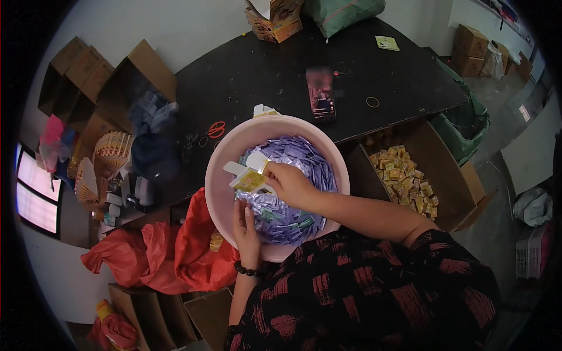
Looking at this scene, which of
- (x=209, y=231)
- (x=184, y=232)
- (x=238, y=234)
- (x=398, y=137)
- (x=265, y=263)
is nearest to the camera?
(x=238, y=234)

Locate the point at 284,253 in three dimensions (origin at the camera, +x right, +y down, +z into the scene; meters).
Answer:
(-0.022, 0.200, 0.430)

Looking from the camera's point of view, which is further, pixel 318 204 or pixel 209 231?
pixel 209 231

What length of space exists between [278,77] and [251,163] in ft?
1.342

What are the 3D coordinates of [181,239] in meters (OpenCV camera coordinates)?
(-0.403, 0.234, 0.528)

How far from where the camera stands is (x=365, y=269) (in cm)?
20.5

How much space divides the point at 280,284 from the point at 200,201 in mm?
401

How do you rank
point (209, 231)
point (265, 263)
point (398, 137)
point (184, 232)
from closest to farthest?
point (265, 263)
point (184, 232)
point (209, 231)
point (398, 137)

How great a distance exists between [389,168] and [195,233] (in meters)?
0.873

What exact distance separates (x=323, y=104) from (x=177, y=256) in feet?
2.507

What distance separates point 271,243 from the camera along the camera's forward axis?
1.485 feet

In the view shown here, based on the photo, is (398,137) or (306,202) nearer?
(306,202)

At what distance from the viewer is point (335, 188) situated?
1.397 feet

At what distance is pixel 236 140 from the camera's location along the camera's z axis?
42.5 centimetres

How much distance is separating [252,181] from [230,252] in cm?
29.5

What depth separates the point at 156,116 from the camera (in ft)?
2.203

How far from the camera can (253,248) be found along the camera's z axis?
347 mm

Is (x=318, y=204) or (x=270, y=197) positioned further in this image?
(x=270, y=197)

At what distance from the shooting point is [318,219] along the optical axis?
45.0 cm

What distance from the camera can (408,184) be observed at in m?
0.730

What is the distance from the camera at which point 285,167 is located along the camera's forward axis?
35.2 cm

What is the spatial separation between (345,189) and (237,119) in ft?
1.589

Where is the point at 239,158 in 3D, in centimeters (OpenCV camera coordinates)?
(-15.6, -4.7, 50.5)
